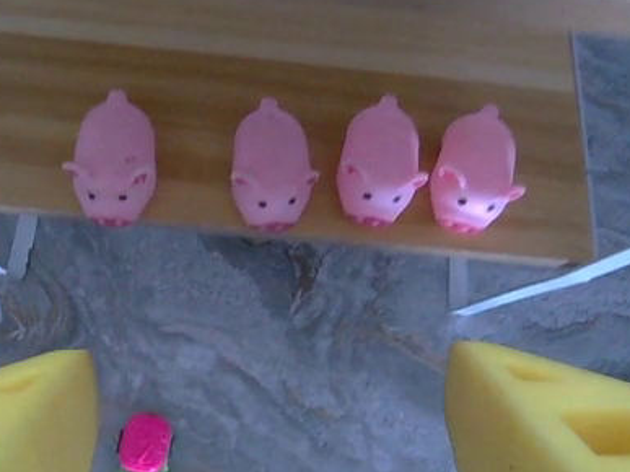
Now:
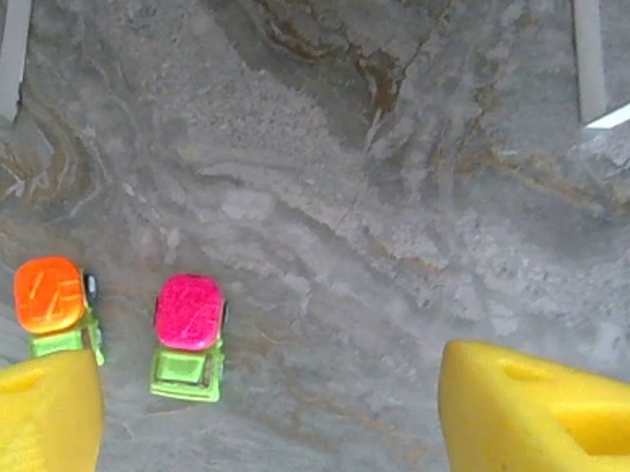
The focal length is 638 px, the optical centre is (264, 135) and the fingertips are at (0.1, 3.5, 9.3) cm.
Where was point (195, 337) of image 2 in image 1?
[149, 464]
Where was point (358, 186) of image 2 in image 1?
[281, 348]
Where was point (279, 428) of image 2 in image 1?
out of view
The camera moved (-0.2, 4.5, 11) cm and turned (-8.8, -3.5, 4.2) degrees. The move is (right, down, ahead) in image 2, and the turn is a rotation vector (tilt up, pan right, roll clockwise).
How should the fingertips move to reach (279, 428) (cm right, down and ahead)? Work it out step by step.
In image 1: out of view, so can't triangulate
Depth by eye: about 27.4 cm
Right of the camera = (x - centre x) * depth / focal length = (279 - 264) * 27.4 / 638 = 0.6 cm
Down from the camera = (y - centre y) * depth / focal length = (428 - 135) * 27.4 / 638 = 12.6 cm
From the fingertips = (right, down, depth) - fingertips = (0.6, 12.6, 27.4) - (0.1, 3.5, 9.3) = (0.5, 9.1, 18.1) cm
Between the fingers? no
